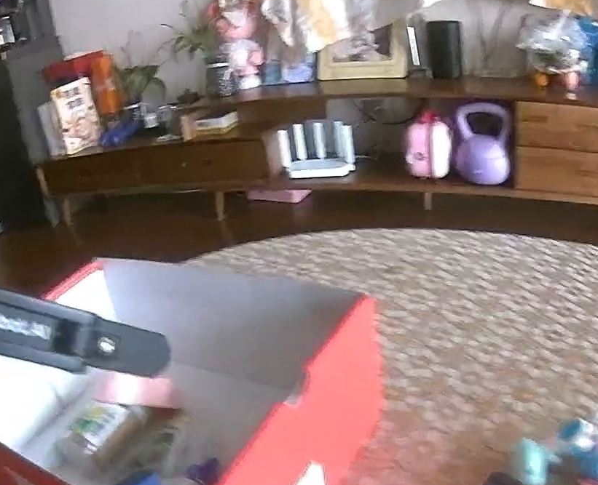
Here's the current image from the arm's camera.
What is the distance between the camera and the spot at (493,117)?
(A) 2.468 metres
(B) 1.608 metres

(B)

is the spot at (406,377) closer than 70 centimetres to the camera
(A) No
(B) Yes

(B)

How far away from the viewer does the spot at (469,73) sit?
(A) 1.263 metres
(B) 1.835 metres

(B)

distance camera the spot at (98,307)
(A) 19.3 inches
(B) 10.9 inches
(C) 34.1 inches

(A)

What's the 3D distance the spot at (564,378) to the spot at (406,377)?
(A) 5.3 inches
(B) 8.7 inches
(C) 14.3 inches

(A)

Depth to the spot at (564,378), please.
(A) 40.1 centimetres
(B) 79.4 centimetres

(A)

